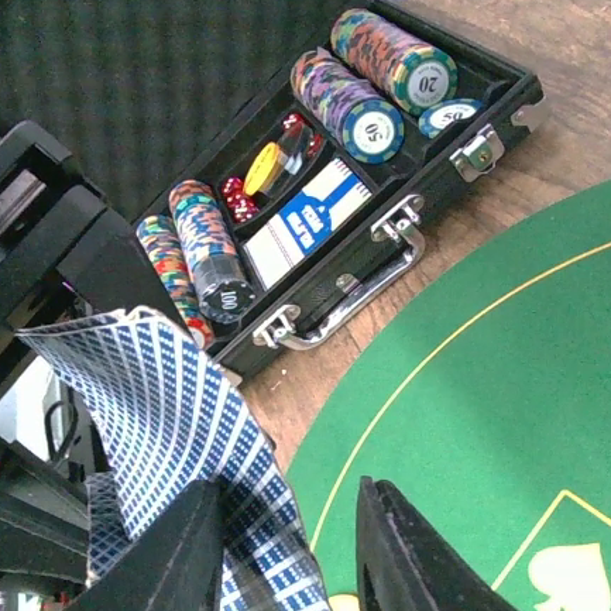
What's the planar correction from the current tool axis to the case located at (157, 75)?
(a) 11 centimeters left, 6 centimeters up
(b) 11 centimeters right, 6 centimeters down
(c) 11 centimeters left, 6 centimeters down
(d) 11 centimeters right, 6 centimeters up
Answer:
(a)
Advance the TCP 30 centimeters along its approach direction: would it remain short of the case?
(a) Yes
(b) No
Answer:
(a)
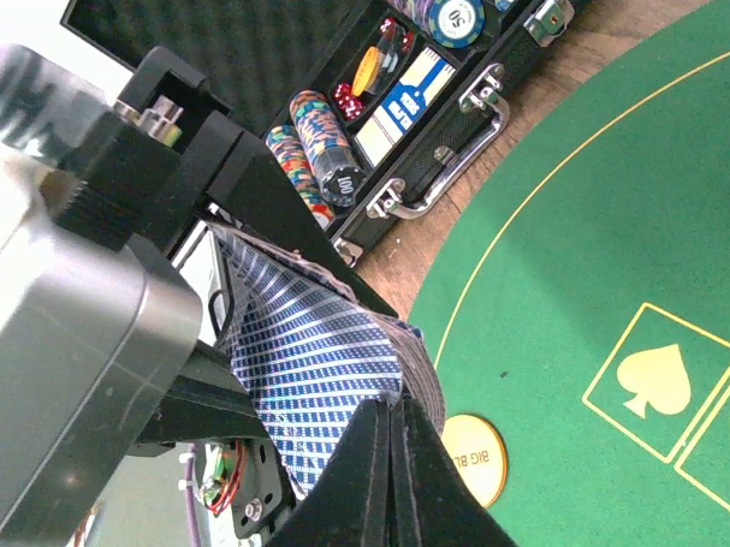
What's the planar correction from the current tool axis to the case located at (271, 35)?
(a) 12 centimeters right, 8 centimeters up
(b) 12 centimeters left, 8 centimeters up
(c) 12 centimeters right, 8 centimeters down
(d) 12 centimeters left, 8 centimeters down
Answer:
(b)
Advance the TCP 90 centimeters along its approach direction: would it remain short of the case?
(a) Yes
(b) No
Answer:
(b)
